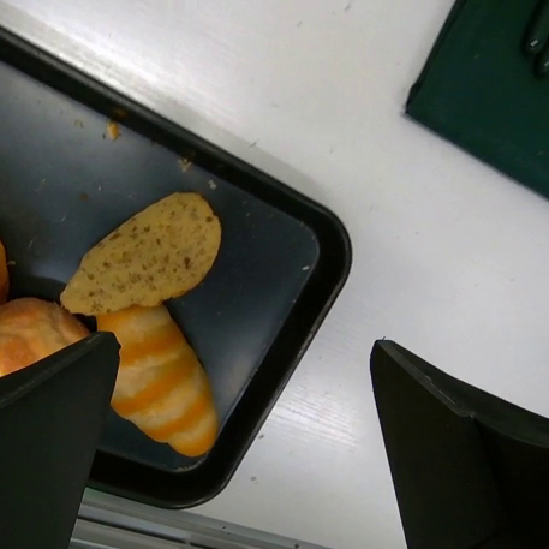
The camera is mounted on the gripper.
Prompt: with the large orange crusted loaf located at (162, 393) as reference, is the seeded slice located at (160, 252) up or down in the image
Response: up

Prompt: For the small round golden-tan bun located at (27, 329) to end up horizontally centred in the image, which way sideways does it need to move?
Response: right

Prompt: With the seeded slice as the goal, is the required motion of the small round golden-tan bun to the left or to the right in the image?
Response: right

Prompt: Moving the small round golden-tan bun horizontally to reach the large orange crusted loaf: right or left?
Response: right

